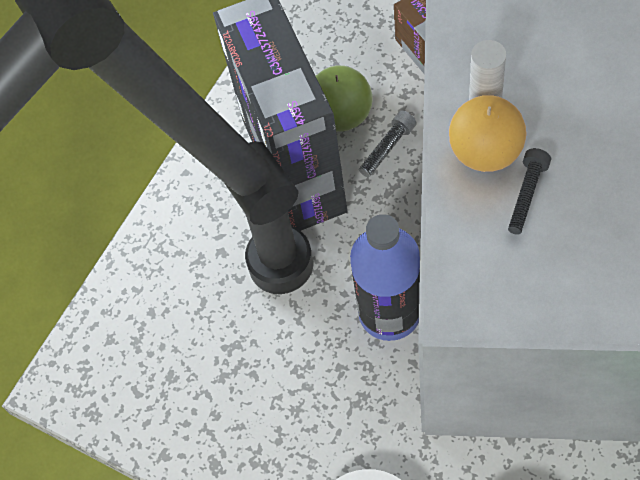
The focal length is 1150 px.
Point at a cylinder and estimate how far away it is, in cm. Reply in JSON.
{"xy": [487, 69], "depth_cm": 95.4}
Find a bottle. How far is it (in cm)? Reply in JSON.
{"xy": [386, 279], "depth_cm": 106.2}
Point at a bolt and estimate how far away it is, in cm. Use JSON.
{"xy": [534, 168], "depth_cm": 97.1}
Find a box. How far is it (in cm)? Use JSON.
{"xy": [284, 105], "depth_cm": 108.8}
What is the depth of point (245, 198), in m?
1.049
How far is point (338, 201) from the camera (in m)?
1.228
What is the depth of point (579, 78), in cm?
102.7
